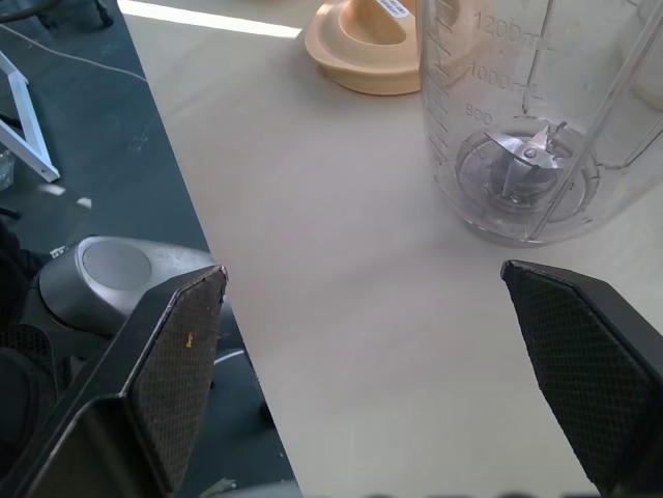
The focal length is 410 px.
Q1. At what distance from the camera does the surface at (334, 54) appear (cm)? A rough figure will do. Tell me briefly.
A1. The depth of the surface at (334, 54) is 30 centimetres.

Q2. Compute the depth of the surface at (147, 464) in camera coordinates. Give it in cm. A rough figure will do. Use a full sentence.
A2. The distance from the camera to the surface at (147, 464) is 6 centimetres.

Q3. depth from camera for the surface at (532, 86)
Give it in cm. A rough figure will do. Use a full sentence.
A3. The camera is separated from the surface at (532, 86) by 13 centimetres.

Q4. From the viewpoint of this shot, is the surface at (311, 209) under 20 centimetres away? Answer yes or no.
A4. No.

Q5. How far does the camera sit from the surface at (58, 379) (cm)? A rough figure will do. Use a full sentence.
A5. The z-distance from the camera to the surface at (58, 379) is 24 centimetres.

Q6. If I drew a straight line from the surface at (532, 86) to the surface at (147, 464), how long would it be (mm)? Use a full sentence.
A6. The vector from the surface at (532, 86) to the surface at (147, 464) has a length of 142 millimetres.

